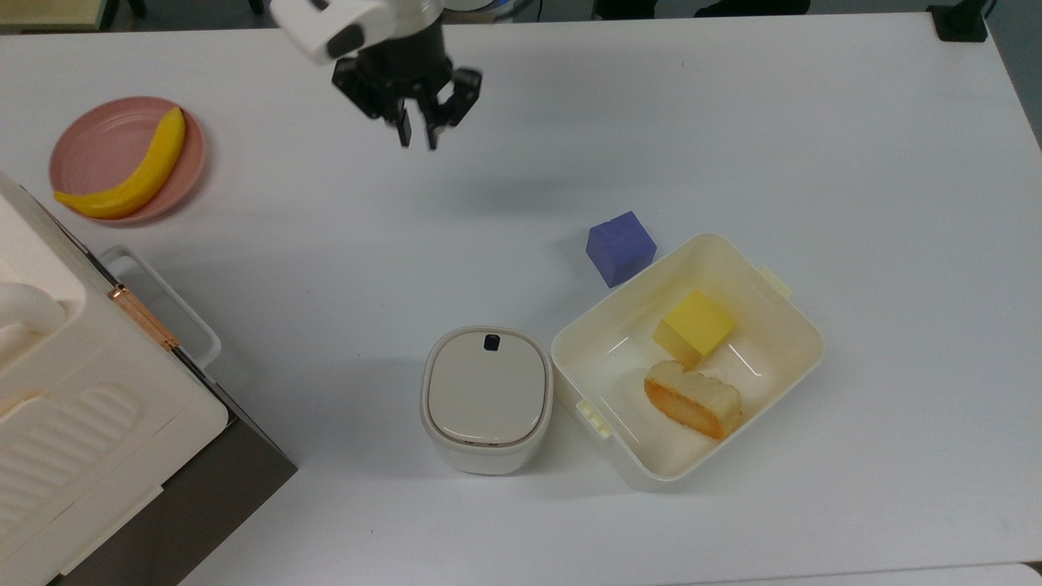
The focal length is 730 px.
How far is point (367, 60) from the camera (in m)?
0.584
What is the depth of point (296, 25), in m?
0.516
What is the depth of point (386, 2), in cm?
51.2
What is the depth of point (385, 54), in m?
0.569
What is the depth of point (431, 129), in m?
0.697
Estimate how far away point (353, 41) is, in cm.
52.8
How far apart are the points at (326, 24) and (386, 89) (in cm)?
12.5
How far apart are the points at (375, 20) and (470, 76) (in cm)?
13.3
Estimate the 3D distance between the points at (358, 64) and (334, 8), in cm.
11.3
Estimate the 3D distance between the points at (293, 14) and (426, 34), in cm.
10.1
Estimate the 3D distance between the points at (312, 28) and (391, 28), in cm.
5.7
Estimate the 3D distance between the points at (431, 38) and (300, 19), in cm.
10.3
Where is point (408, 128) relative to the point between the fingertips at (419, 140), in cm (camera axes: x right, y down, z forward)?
-1.0, -1.0, -0.9
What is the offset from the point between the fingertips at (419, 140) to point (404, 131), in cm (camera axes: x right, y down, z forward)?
-1.2, -0.5, -1.8
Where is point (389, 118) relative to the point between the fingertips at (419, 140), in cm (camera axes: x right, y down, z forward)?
-2.2, -1.1, -4.6
